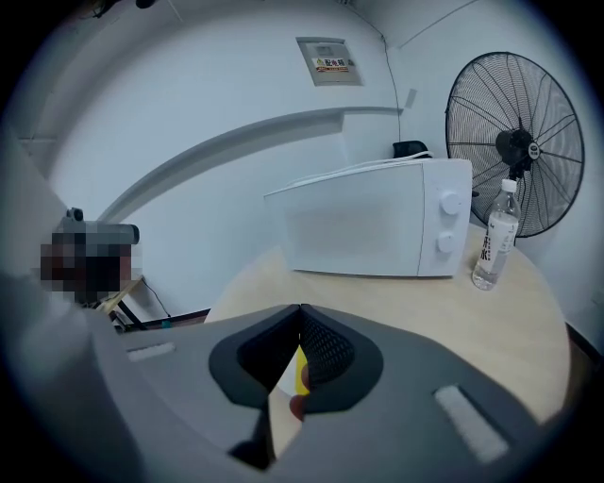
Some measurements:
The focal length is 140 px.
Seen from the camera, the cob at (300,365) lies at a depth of 18.2 cm.
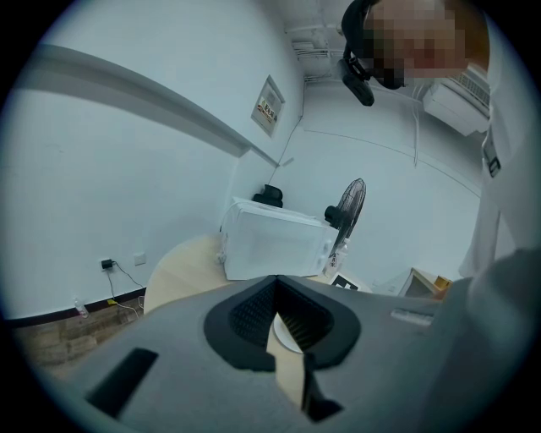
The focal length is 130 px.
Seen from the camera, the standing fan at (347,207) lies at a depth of 108.1 cm.
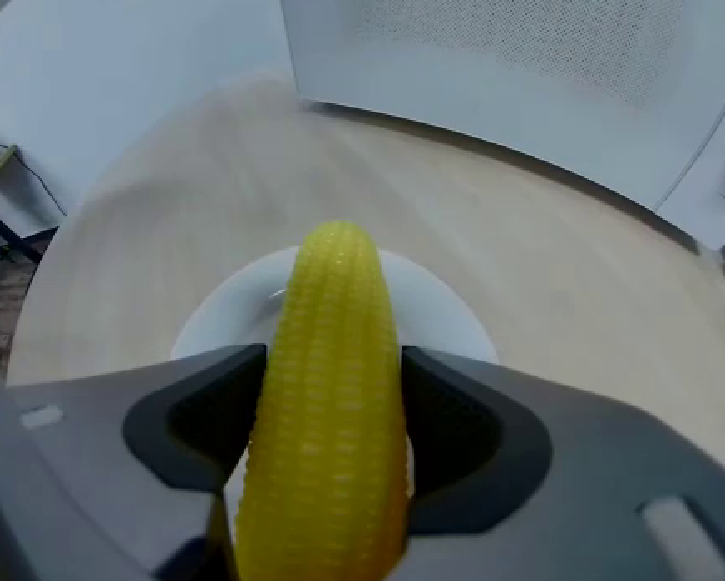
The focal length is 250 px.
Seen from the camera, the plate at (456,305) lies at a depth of 12.6 cm.
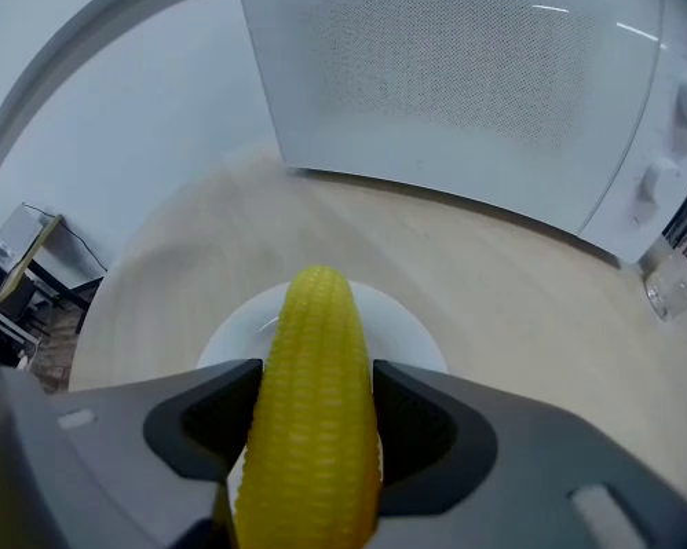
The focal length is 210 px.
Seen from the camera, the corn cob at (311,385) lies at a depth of 7.3 cm.
